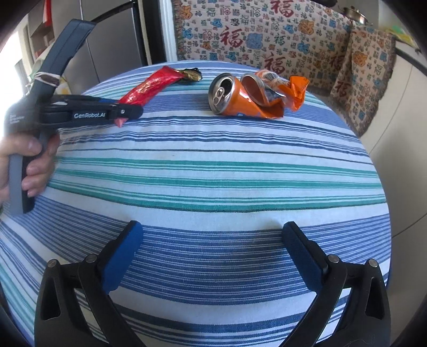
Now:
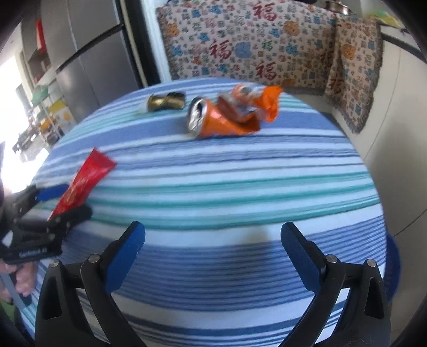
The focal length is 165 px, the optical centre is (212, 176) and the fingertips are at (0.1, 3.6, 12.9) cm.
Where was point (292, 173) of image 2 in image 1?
[314, 162]
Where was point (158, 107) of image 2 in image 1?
[172, 82]
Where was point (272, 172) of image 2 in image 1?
[296, 159]
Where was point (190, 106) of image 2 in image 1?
[214, 83]
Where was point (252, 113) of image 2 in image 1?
[279, 99]
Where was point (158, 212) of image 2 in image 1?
[177, 190]
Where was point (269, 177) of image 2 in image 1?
[294, 163]
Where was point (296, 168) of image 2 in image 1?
[317, 158]
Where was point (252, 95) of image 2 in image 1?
[278, 82]
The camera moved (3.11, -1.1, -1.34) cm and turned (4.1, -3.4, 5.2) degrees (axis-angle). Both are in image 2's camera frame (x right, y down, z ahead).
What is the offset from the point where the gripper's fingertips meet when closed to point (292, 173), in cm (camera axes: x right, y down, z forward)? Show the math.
Match in image 1: (314, 162)
Lens distortion: too large to triangulate
Depth ≈ 15.2 cm
Right of the camera ≈ 8.1 cm
Down from the camera ≈ -0.4 cm
From the fingertips = (right, down, depth) - fingertips = (8.1, -0.4, 15.2) - (0.1, 3.6, 12.9) = (8.0, -4.0, 2.3) cm
Between the fingers? no
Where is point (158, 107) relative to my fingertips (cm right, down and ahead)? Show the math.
Match in image 1: (172, 82)
Lens distortion: noticeable, but triangulation still works here
With the camera's turn undone = (172, 82) rotated by (-4.1, 3.4, -5.2) degrees = (176, 101)
Disparity in x = 176 - 158 = 18 px
Pixels from centre = 176 - 212 = -36 px
Depth = (focal length · move right - pixels from centre · move ahead) / disparity = (165 · 3.11 - (-36) · (-1.34)) / 18 = (513.15 - 48.24) / 18 = 464.91 / 18 = 25.8 cm
Right of the camera ≈ -9.3 cm
Down from the camera ≈ -12.0 cm
From the fingertips = (right, down, depth) - fingertips = (-9.3, -12.0, 25.8) - (0.1, 3.6, 12.9) = (-9.4, -15.6, 12.9) cm
Between the fingers? no
